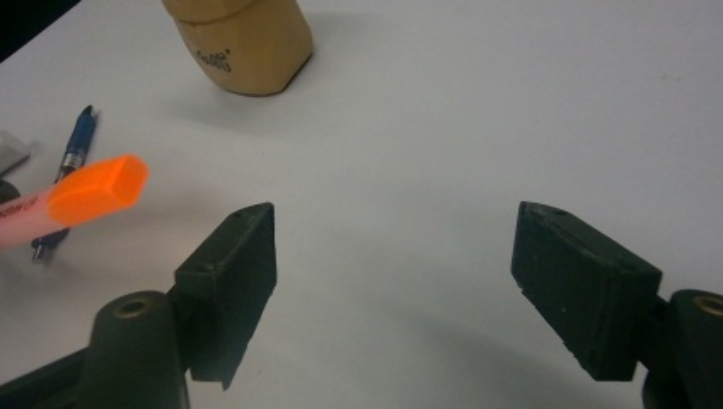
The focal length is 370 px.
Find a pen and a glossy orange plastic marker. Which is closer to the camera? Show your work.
Pen: pixel (75, 140), depth ~ 27.7 cm
Glossy orange plastic marker: pixel (99, 191), depth ~ 14.8 cm
Comparison: 14.8 < 27.7
Answer: glossy orange plastic marker
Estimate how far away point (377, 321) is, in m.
0.148
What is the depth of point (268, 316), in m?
0.163
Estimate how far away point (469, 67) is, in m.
0.213
